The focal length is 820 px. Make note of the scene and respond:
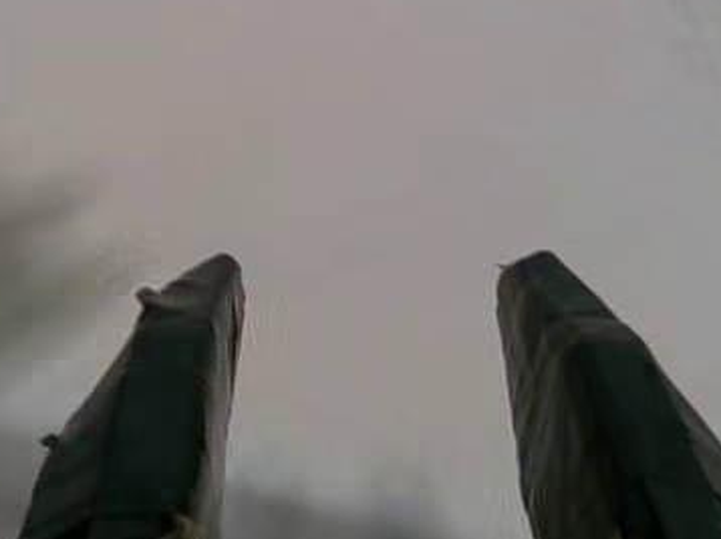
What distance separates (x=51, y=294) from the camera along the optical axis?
1.111ft

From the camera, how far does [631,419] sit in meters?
0.074

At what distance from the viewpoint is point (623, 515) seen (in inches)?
2.75

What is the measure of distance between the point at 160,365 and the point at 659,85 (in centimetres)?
38.1

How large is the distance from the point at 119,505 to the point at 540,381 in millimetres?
45

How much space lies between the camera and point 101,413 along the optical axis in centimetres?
7.3

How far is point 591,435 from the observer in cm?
7.5

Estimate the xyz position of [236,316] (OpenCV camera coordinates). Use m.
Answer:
(-0.016, 0.006, 0.104)

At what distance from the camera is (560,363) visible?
83mm

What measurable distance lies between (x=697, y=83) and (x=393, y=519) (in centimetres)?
25.7

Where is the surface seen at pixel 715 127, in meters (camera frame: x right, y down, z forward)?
(0.166, -0.067, 0.393)

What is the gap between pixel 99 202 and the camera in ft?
1.178

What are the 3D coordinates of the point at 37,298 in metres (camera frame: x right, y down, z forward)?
(-0.138, 0.013, 0.338)

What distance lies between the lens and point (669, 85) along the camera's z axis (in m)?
0.405

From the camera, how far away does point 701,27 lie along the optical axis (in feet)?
1.390
